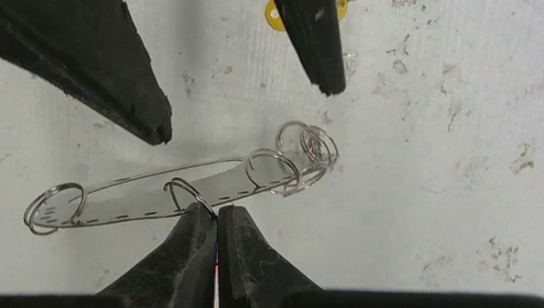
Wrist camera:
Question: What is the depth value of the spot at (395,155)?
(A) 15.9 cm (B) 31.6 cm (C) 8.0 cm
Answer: (B) 31.6 cm

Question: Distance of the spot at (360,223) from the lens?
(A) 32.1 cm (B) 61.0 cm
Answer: (A) 32.1 cm

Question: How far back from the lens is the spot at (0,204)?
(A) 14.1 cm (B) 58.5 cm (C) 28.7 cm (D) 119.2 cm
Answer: (C) 28.7 cm

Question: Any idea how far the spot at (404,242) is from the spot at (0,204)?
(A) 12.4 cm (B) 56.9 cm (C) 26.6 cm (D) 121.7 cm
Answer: (C) 26.6 cm

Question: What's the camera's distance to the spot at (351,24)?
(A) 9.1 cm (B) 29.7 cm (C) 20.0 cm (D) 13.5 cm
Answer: (B) 29.7 cm

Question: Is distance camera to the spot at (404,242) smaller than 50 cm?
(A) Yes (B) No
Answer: (A) Yes

